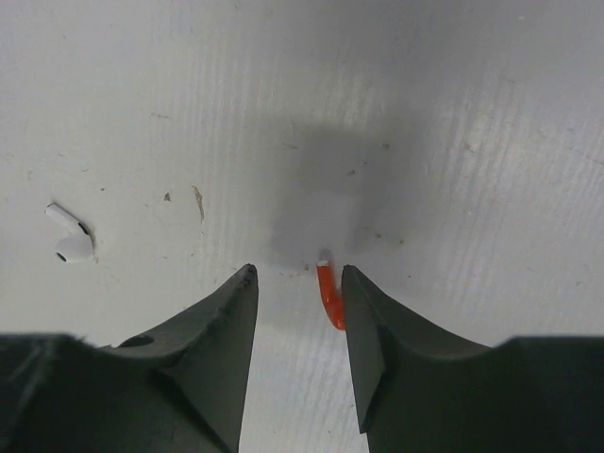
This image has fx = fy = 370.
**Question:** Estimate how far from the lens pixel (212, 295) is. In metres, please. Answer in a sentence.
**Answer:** In this image, the depth of pixel (212, 295) is roughly 0.107 m.

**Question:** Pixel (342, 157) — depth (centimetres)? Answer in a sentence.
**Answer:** Along the camera's viewing axis, pixel (342, 157) is 14.6 cm out.

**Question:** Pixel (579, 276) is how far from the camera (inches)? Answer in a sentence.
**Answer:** The estimated depth of pixel (579, 276) from the camera is 5.5 in.

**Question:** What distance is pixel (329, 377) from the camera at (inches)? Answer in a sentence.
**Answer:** Along the camera's viewing axis, pixel (329, 377) is 7.3 in out.

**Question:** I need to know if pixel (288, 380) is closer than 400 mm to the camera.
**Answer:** yes

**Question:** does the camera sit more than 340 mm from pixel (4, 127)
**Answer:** no

